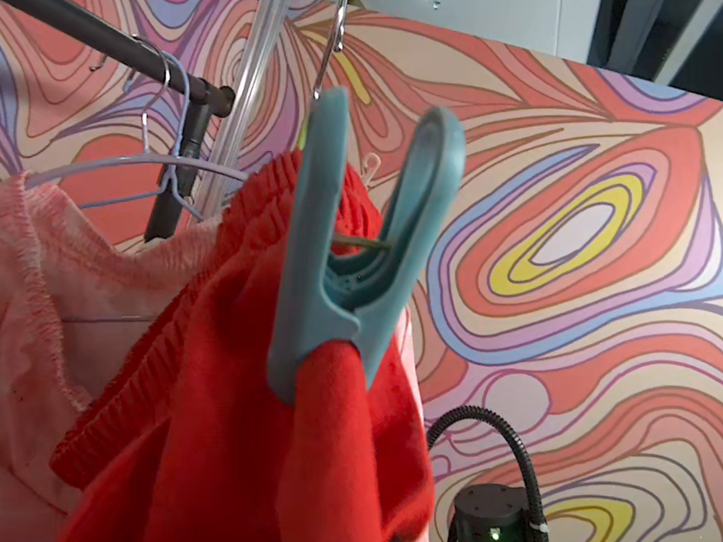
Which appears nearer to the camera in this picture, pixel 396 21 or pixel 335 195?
pixel 335 195

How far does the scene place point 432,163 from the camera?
86mm

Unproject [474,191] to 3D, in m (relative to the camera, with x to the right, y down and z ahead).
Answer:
(0.164, -0.109, 0.813)

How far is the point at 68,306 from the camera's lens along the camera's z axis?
42.3 centimetres

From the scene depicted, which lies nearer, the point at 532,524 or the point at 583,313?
the point at 532,524

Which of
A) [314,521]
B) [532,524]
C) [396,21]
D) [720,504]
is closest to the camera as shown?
[314,521]

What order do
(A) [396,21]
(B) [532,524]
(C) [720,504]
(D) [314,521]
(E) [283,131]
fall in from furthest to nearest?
(E) [283,131], (A) [396,21], (C) [720,504], (B) [532,524], (D) [314,521]

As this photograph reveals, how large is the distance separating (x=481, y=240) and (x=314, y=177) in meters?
0.752

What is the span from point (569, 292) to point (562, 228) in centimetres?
8.4

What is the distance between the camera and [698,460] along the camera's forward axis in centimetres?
74.3

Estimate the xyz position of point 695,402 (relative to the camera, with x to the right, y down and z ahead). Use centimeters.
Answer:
(43.1, 15.9, 74.3)

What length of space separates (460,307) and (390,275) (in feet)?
2.444

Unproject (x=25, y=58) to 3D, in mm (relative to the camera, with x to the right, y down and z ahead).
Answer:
(-373, -220, 592)

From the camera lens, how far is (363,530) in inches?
2.94

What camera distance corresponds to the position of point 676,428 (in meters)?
0.749

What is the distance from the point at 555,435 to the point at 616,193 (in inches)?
12.65

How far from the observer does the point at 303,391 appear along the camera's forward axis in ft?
0.287

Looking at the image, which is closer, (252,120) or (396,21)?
(396,21)

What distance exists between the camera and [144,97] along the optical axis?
76.6cm

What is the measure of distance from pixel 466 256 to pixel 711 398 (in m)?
0.353

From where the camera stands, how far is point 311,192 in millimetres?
83

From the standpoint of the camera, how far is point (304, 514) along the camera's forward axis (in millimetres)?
76

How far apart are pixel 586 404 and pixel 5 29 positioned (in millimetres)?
824
